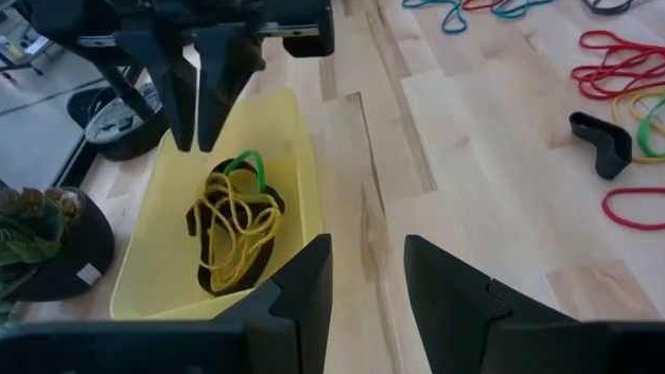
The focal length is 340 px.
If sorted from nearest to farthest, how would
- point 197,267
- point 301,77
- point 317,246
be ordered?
point 317,246 < point 197,267 < point 301,77

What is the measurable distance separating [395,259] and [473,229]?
0.058m

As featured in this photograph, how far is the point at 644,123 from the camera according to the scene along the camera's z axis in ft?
0.788

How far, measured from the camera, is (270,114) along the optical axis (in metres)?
0.316

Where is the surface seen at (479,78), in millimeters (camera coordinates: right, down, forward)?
(142, -104, 328)

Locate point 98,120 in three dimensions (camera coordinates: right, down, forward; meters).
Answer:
(-0.307, -0.088, 0.452)

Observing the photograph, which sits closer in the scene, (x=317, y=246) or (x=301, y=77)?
(x=317, y=246)

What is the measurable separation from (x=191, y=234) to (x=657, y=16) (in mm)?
457

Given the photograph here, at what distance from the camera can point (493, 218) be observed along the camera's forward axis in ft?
0.775

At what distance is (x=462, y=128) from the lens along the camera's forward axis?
29.5 centimetres

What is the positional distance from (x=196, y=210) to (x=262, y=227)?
63mm

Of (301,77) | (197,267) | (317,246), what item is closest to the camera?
(317,246)

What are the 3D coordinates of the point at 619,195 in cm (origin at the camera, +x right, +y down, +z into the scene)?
(18.8, 0.6, 21.9)

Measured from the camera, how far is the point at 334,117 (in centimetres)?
35.7

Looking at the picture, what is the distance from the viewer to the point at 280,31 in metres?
0.224

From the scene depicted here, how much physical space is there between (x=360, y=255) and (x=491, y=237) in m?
0.091

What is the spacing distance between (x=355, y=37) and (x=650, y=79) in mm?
306

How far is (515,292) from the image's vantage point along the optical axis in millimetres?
67

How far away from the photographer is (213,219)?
0.290 meters

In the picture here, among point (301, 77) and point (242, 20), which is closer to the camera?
point (242, 20)

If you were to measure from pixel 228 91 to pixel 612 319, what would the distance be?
265 millimetres

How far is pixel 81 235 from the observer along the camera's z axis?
0.285 meters

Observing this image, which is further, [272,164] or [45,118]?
[45,118]
